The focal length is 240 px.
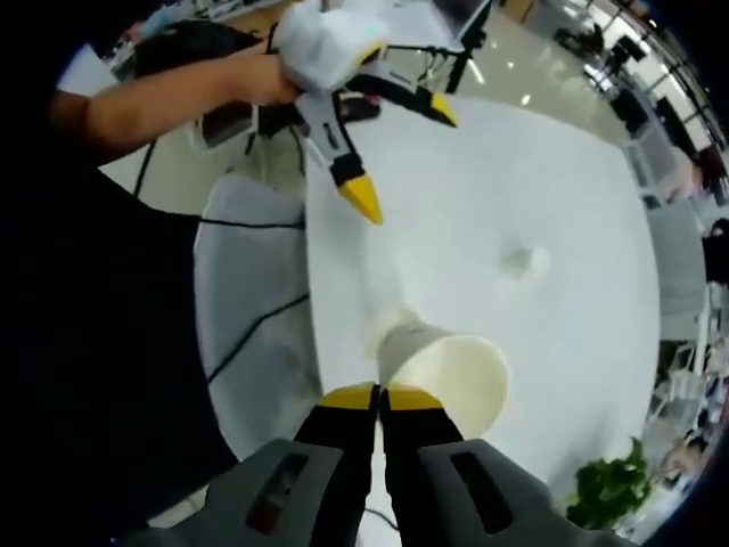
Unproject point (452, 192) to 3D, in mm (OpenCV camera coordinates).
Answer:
(140, -158, 411)

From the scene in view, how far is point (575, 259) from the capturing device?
41.2 cm

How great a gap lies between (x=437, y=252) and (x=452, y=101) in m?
0.39

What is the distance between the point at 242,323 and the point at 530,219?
21.41 inches

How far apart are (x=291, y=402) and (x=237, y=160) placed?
130.2 centimetres

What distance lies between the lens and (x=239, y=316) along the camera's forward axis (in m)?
0.28

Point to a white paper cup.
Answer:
[447, 373]

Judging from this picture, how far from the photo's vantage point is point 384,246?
392 millimetres

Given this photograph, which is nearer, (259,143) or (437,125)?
(437,125)

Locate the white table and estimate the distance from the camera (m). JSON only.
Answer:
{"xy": [513, 160], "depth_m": 0.431}

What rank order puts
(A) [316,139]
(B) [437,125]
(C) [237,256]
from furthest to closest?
(B) [437,125], (C) [237,256], (A) [316,139]

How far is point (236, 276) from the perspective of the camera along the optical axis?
0.28 meters

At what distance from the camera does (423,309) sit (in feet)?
1.26

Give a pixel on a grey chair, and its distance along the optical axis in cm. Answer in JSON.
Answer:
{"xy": [245, 308], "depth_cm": 29.4}

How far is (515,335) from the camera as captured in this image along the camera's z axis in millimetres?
385

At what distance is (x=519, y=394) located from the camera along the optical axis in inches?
14.65

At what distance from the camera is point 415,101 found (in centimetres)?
20.3

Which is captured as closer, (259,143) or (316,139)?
(316,139)

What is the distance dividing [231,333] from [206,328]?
0.04 m

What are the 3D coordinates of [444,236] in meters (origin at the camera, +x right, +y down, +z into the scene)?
(0.116, -0.070, 0.400)
